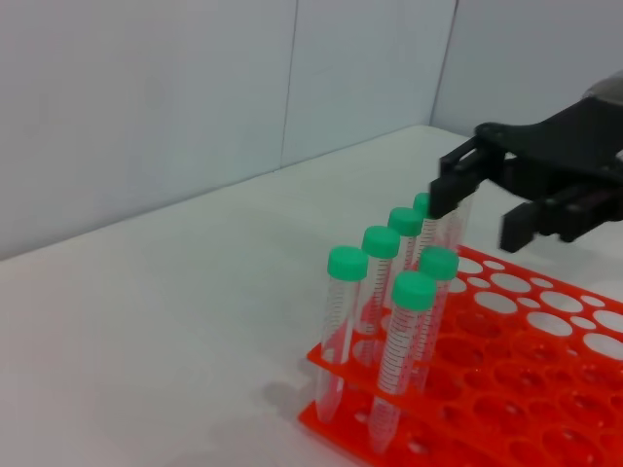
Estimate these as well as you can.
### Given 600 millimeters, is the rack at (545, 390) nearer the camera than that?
yep

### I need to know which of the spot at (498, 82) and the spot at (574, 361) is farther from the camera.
the spot at (498, 82)

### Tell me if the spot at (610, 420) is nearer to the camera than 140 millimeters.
nope

